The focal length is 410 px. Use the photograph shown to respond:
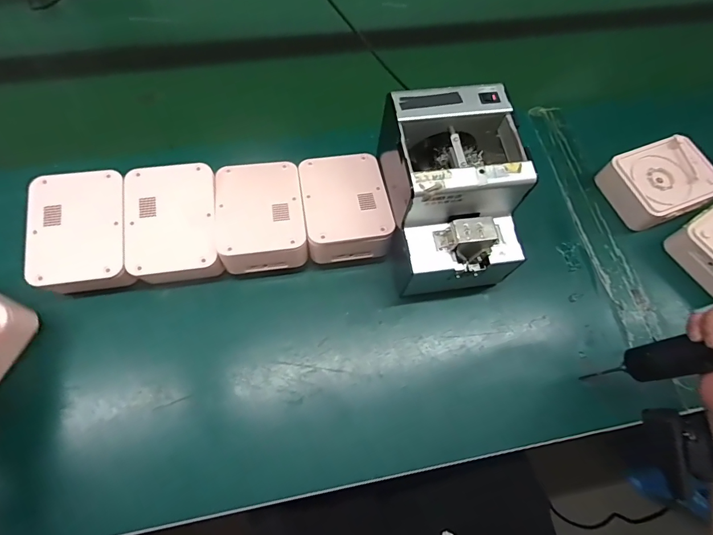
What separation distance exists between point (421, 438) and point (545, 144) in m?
0.442

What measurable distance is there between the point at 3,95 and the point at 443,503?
84.5cm

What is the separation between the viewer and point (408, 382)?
1.490ft

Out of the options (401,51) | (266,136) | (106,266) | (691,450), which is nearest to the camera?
(691,450)

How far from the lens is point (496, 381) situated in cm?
46.6

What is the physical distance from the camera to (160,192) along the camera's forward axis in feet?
1.507

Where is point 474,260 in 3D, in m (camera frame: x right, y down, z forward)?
(0.124, -0.007, 0.433)

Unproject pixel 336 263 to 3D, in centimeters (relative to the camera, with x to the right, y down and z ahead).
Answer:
(-2.4, -0.5, 48.1)

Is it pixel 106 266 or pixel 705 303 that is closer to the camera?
pixel 106 266

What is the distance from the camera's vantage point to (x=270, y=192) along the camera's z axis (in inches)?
18.80

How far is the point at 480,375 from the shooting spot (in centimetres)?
46.6

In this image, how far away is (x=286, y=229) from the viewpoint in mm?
453

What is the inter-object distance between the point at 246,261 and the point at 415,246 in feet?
0.605

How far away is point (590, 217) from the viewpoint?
21.68 inches

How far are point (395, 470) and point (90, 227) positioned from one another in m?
0.416

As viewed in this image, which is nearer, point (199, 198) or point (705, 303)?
point (199, 198)

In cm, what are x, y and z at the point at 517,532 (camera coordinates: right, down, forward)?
(18.1, 29.8, 46.1)

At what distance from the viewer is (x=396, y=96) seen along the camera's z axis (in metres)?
0.414

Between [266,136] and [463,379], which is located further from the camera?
[266,136]

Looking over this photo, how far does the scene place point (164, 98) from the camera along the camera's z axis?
30.30 inches

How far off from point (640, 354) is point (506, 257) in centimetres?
15.4

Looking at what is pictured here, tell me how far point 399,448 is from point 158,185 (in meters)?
0.391

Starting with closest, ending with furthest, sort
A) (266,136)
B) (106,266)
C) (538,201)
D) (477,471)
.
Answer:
(106,266)
(477,471)
(538,201)
(266,136)
